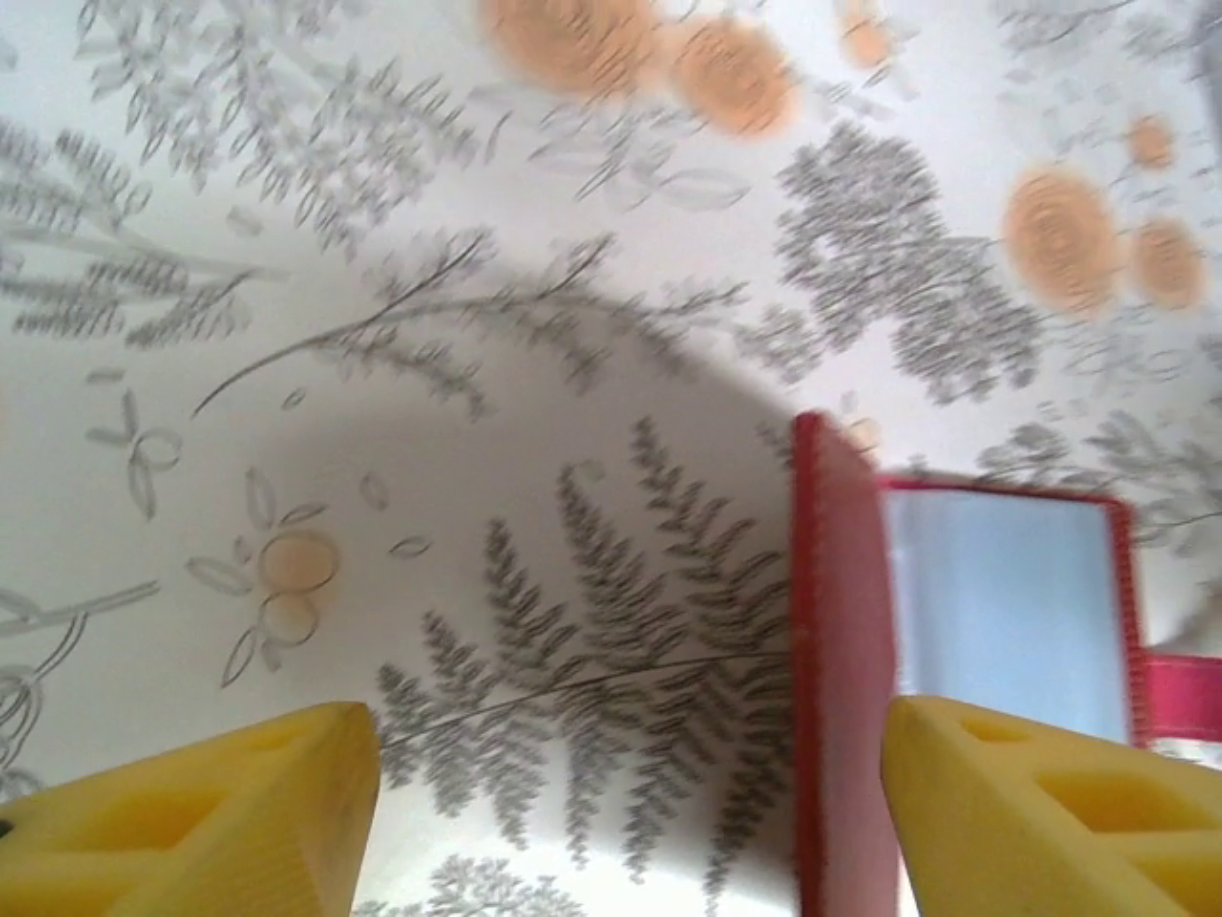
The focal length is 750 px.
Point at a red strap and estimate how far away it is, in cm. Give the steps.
Pixel: (1186, 682)
Opposite edges: (1184, 656), (1184, 738)
Size in pixels = 738 − 656 = 82 px
Real size ≈ 2.2 cm
Distance = focal length × real size / size in pixels = 750 × 2.2 / 82 = 20.1 cm
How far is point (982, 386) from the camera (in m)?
0.191
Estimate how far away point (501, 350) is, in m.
0.150
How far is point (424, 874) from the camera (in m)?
0.134
